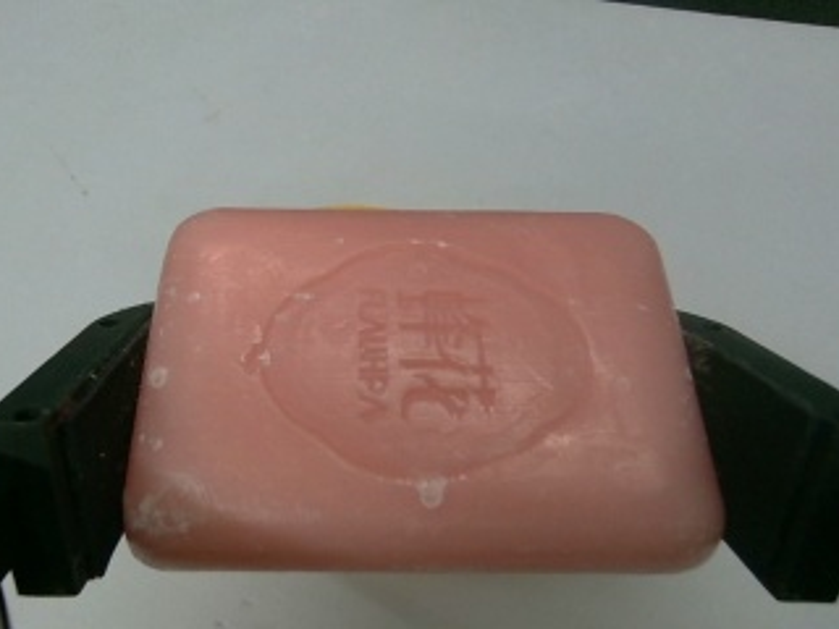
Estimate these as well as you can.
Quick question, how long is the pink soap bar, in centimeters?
~7.3 cm
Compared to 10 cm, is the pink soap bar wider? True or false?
False
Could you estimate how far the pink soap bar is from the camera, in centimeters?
~7.2 cm
